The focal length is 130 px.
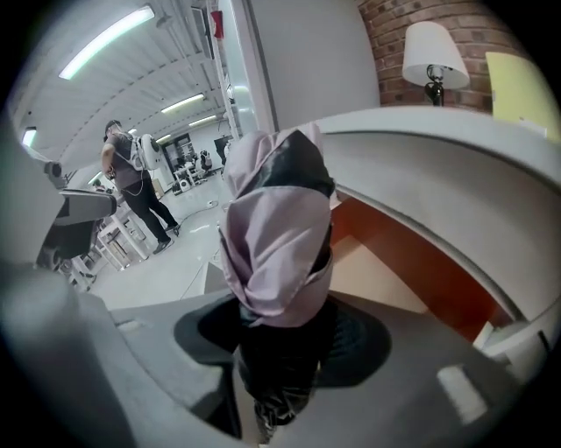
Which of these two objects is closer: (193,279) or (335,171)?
(335,171)

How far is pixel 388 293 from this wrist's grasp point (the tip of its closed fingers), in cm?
21.6

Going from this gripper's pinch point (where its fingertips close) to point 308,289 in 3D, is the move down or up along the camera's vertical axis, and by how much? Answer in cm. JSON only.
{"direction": "up", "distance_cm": 1.8}

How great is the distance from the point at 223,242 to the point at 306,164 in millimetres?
64

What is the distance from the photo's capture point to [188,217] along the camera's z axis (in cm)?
193.6

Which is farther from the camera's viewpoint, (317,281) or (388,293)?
(388,293)

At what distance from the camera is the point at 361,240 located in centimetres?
25.2

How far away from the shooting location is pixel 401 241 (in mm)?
143

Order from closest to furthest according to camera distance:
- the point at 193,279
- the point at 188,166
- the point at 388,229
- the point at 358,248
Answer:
the point at 388,229 < the point at 358,248 < the point at 193,279 < the point at 188,166

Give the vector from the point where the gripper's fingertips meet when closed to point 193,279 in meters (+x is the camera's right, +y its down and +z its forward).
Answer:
(-0.766, 0.438, 0.879)

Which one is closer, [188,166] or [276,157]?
[276,157]

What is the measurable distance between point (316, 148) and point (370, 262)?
0.251m

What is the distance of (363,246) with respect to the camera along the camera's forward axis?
0.256m

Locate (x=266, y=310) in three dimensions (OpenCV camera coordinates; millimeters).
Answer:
(-8, 46, 62)

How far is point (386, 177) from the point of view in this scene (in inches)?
4.36

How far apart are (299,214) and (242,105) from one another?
0.521 m

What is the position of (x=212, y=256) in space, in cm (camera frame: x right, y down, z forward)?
(-66.4, 32.0, 117.2)

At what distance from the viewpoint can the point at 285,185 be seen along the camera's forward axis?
0.067 meters

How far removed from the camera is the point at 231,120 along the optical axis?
657mm

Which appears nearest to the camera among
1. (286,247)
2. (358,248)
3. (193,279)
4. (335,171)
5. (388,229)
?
(286,247)

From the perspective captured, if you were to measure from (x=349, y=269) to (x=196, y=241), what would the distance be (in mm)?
1637

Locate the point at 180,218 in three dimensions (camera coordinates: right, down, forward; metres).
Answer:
(-1.754, -0.092, 1.967)

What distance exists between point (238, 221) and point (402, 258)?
226mm

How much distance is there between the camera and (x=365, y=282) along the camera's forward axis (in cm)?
21.2

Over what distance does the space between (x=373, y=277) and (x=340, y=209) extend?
0.145 meters

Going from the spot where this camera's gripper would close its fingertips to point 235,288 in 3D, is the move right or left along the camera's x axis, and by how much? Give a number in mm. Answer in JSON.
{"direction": "left", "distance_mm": 18}

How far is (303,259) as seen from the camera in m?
0.065
